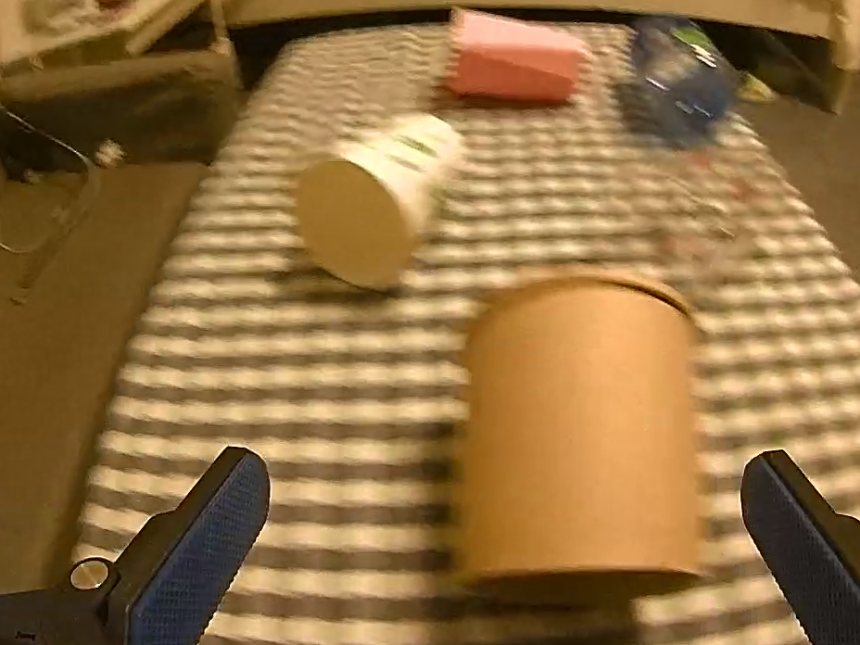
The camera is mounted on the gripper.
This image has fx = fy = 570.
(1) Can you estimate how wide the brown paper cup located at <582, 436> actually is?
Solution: Around 7 centimetres.
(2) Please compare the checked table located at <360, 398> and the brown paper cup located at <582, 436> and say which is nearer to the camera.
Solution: The brown paper cup.
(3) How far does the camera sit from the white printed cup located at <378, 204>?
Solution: Around 24 centimetres.
